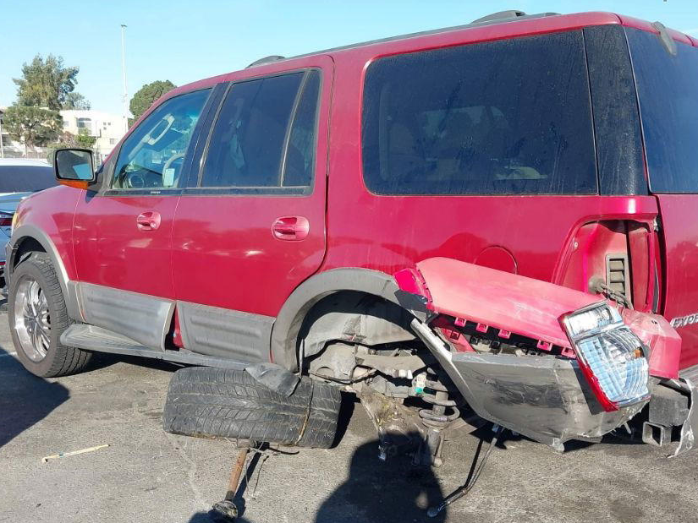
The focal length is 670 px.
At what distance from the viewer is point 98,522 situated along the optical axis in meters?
3.07

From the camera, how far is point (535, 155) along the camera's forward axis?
2530 mm

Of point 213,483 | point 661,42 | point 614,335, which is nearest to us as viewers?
point 614,335

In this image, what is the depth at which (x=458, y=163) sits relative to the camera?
2741 mm

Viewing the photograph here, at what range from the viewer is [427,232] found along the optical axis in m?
2.78

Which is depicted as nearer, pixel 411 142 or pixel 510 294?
pixel 510 294

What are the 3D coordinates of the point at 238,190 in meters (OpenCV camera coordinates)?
(-0.59, -0.38, 3.60)

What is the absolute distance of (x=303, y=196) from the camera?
10.7 feet

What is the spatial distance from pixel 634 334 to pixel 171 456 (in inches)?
104

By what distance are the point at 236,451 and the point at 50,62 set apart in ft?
173

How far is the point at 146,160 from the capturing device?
4380 millimetres

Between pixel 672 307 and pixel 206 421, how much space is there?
2.20 meters

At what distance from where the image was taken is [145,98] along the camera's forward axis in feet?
164

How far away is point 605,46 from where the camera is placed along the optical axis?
245 centimetres

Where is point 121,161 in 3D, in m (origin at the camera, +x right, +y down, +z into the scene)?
(-1.50, -0.66, 4.50)

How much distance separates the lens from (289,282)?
327 centimetres

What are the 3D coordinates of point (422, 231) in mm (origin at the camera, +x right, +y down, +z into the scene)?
(310, -128, 2798)

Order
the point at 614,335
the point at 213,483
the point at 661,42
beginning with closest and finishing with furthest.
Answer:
the point at 614,335 → the point at 661,42 → the point at 213,483

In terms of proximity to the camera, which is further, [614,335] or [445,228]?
[445,228]

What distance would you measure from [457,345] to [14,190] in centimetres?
789

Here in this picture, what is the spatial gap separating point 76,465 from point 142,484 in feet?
1.61

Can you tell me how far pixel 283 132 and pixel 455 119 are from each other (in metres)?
1.04

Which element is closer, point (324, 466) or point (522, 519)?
point (522, 519)
